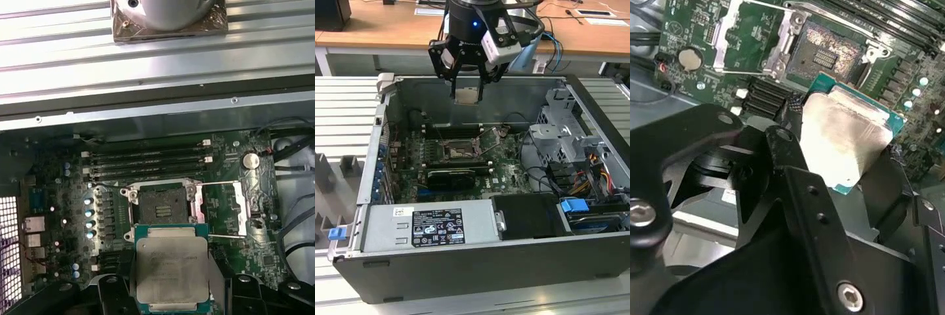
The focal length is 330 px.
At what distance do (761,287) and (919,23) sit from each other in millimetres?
272

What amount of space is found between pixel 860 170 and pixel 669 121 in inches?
3.51

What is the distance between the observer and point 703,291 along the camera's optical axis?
0.06m

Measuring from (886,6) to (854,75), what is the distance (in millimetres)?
64

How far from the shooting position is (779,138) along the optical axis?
10.8 centimetres

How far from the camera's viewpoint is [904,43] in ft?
0.92

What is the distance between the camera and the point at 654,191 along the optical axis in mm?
68

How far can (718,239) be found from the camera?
225 mm

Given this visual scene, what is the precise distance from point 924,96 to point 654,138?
285 mm

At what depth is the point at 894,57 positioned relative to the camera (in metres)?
0.29

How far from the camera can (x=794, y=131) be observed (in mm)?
121

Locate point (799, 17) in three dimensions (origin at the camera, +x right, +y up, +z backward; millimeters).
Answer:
(10, 116, -268)

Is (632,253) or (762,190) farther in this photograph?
(762,190)

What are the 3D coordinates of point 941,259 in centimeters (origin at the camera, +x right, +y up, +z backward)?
(4.1, -2.7, -8.2)

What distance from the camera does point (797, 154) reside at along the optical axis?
10.2 centimetres

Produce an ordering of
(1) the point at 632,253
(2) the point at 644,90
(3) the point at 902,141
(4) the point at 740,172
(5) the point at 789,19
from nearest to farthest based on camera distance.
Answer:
(1) the point at 632,253
(4) the point at 740,172
(5) the point at 789,19
(2) the point at 644,90
(3) the point at 902,141

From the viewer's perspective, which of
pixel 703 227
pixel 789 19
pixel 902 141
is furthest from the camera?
pixel 902 141

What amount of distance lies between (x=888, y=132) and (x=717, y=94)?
223 mm

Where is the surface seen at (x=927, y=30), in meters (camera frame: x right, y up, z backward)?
(0.120, 0.109, -0.267)

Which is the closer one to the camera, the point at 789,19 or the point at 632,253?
the point at 632,253

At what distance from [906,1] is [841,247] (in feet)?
0.83

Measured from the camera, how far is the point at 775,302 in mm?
63

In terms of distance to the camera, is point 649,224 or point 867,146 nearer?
point 649,224
